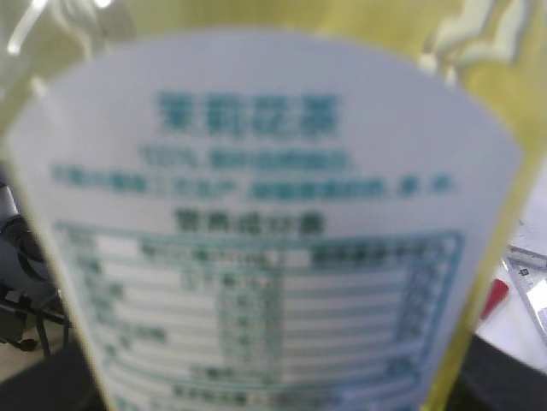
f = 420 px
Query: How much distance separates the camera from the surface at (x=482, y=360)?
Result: 73 mm
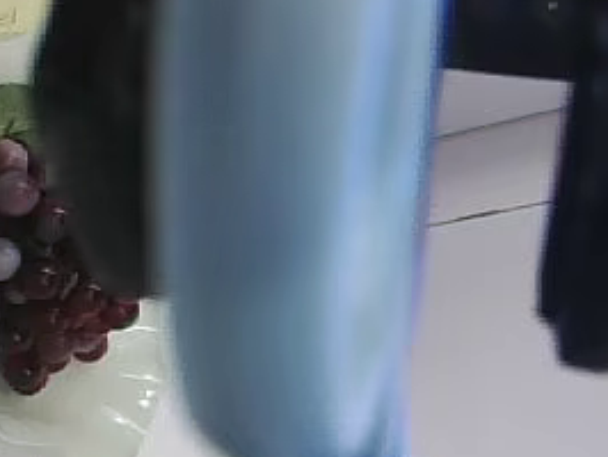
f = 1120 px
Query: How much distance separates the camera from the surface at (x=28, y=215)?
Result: 477 mm
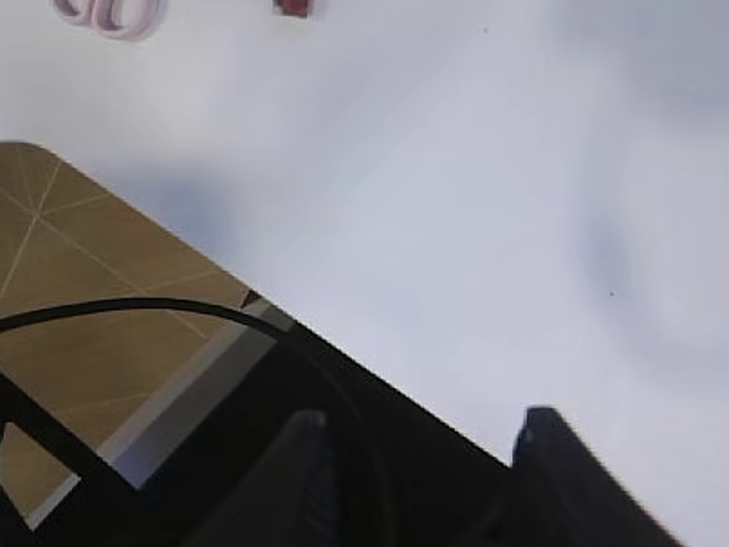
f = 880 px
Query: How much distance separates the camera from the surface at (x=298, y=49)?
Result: 365 mm
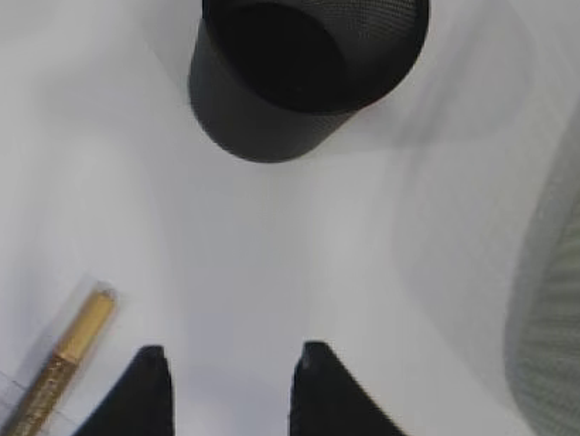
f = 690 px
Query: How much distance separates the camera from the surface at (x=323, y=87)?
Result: 346 mm
